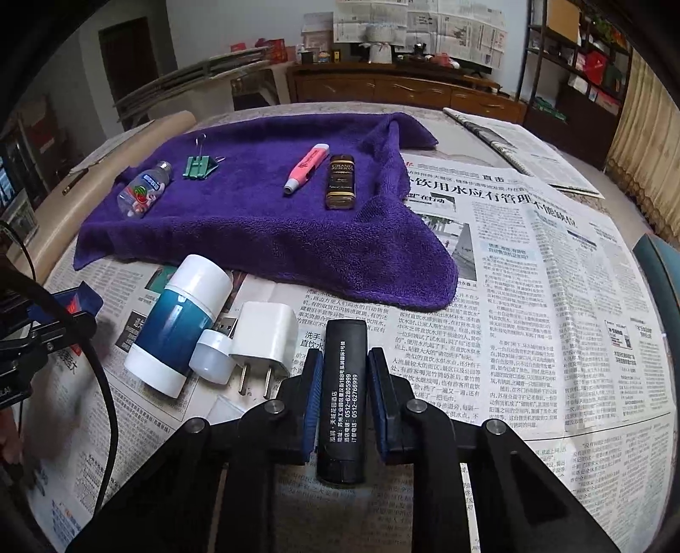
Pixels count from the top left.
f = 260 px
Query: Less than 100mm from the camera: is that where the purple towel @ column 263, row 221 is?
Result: no
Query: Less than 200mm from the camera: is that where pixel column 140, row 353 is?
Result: yes
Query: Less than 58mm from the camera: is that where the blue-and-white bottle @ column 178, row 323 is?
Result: no
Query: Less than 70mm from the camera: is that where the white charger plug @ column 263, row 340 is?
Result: no
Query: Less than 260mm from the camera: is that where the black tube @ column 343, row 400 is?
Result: yes
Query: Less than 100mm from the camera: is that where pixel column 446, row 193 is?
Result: no
